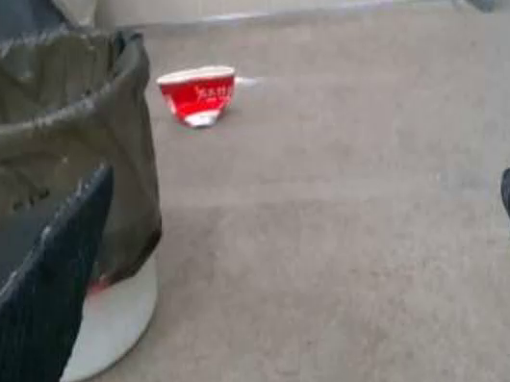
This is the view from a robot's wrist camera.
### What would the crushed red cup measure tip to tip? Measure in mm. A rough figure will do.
133mm.

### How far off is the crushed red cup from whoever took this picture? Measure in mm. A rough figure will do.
951mm.

